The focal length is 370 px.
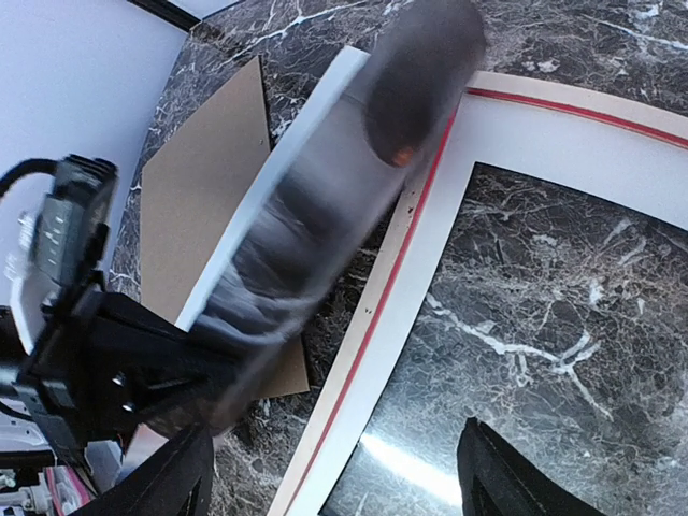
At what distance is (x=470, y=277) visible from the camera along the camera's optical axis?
234 mm

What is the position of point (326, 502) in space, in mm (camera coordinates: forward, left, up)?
(266, 7, -207)

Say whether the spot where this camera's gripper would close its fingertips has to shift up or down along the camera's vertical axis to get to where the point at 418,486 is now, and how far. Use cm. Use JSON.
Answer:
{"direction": "down", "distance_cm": 11.2}

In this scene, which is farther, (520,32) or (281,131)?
(281,131)

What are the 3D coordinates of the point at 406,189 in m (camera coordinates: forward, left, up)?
(0.258, -0.052, 0.049)

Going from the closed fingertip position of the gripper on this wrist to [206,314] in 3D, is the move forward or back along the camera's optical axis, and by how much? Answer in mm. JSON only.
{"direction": "forward", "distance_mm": 81}

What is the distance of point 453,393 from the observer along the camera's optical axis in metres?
0.227

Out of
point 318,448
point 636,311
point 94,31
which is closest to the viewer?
point 636,311

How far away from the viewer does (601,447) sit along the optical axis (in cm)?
16.2

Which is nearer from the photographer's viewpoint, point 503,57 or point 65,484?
point 503,57

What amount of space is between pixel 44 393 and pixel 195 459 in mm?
96

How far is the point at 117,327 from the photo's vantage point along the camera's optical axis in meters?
0.157

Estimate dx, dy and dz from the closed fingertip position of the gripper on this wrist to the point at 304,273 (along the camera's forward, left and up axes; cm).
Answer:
(9.2, 1.5, 4.4)

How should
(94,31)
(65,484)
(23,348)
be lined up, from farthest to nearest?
(65,484)
(94,31)
(23,348)

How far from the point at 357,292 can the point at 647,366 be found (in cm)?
21.4

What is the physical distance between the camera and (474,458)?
0.085 meters

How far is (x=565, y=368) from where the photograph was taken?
0.187m

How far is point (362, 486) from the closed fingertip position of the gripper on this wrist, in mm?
205

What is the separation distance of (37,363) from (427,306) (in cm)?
23.4

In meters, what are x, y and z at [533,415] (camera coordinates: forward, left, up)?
(0.192, -0.124, -0.098)

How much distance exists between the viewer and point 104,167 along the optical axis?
0.440 ft

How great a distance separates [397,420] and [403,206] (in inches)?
6.07

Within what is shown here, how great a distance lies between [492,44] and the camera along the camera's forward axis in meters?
0.241

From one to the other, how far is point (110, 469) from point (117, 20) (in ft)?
2.865

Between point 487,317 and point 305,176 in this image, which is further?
point 487,317

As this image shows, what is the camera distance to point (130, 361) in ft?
0.502

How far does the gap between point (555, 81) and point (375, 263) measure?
7.46 inches
